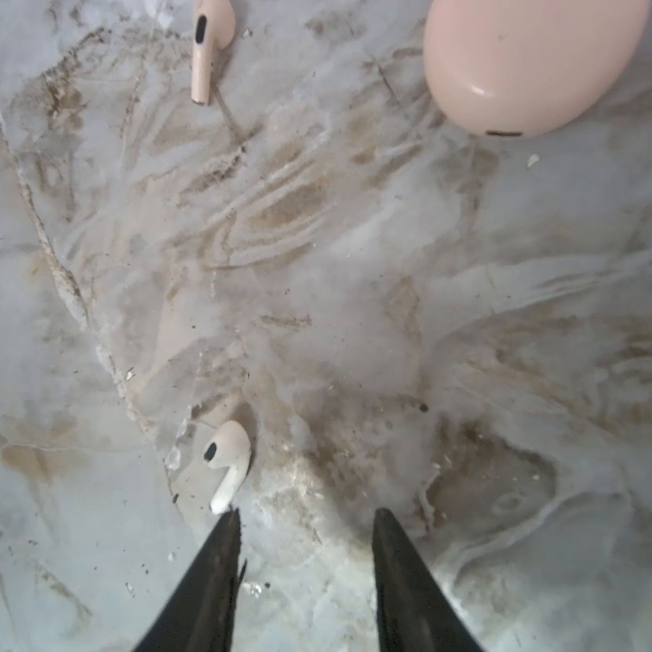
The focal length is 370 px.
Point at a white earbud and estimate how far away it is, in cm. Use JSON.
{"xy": [229, 462], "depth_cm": 12.8}
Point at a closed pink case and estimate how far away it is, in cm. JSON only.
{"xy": [533, 62], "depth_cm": 8.7}
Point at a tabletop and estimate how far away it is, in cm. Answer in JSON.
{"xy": [584, 339], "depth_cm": 10.0}
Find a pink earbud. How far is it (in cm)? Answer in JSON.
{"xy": [208, 45], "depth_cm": 12.2}
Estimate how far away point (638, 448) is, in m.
0.10
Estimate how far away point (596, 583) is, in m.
0.10
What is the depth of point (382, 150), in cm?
11.6
